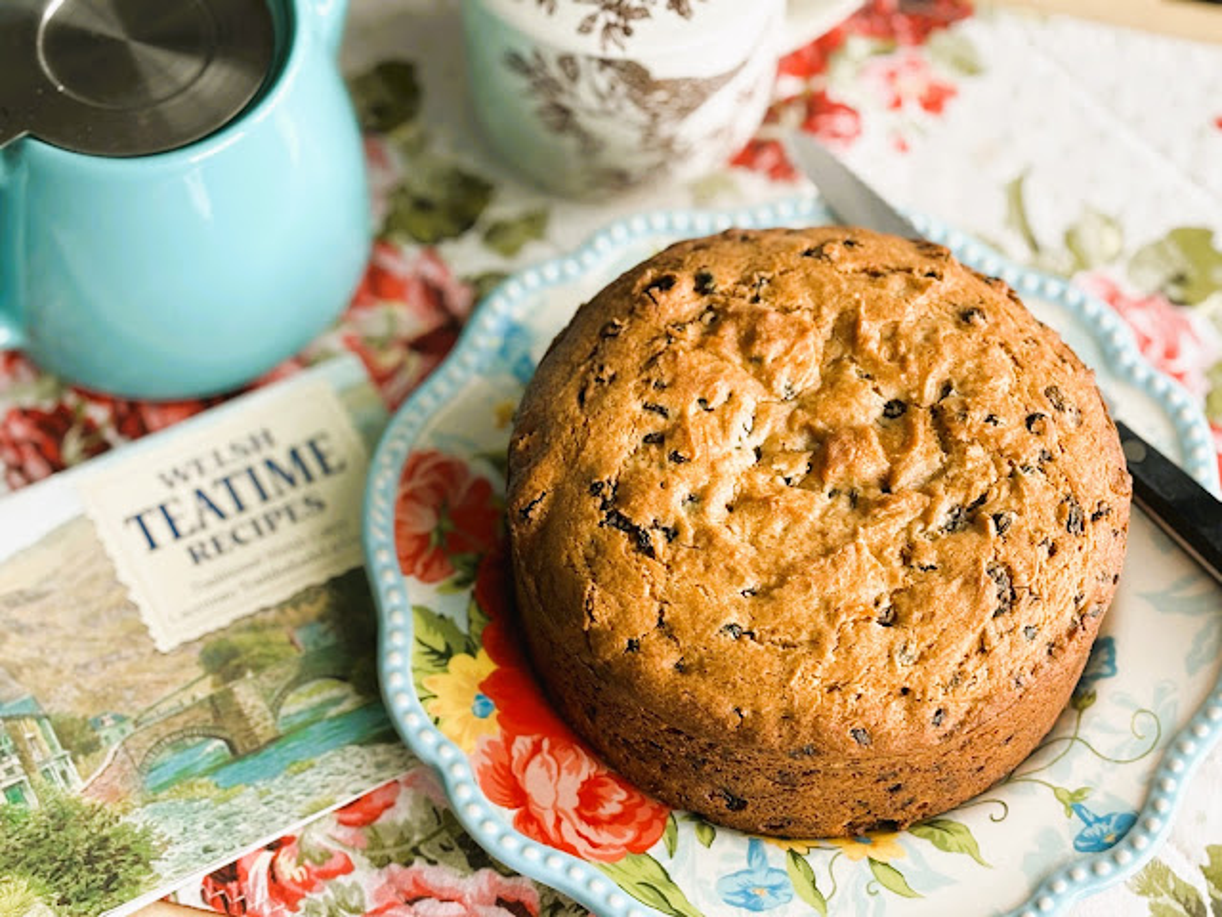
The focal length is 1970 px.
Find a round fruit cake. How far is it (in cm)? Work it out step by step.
Location: (812, 526)
Opposite edges: (514, 440), (1098, 612)
Size in the image = sqrt((1098 - 514)^2 + (612 - 440)^2) = 609 px
Real size ≈ 17.5 cm
Depth = focal length * real size / size in the image = 1970 * 17.5 / 609 = 56.6 cm
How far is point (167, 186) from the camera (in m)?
0.606
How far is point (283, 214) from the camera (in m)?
0.644
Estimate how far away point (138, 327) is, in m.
0.652
